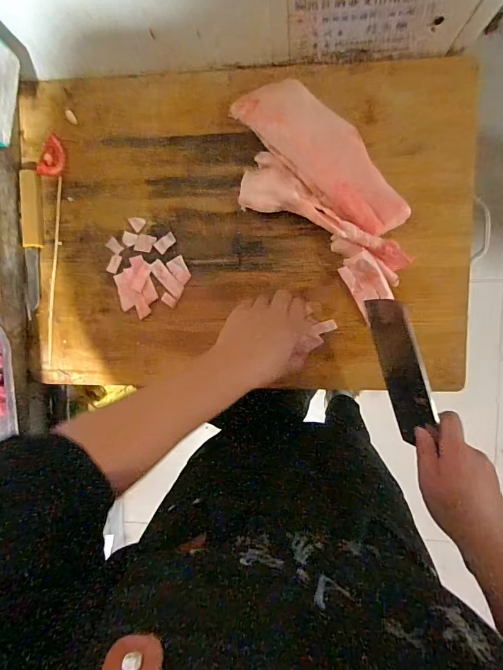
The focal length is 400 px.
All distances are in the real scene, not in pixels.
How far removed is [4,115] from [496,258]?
1191 millimetres

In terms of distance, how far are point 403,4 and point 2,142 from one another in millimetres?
426

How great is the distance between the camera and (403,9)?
38.6cm

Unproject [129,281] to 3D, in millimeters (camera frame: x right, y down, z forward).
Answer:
(-156, -69, 508)

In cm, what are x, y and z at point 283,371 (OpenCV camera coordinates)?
(3.6, 4.0, 44.5)

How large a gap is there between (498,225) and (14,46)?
1.160 meters

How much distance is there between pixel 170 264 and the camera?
50.8cm

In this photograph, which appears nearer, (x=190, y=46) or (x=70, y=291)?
(x=190, y=46)

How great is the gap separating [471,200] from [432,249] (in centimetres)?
6.9

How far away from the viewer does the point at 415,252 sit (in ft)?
1.568

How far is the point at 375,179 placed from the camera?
0.444m

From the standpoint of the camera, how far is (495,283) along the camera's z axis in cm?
113.9

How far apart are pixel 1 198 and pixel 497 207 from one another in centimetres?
122.5

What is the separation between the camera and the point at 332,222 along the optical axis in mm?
452

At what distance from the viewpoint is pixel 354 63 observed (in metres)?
0.464

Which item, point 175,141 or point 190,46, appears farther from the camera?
point 175,141

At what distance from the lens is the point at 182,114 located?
1.621 feet

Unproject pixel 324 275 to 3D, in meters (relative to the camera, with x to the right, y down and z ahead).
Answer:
(0.089, -0.072, 0.484)

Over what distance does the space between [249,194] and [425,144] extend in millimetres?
212

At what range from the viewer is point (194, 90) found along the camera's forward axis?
49.0 centimetres
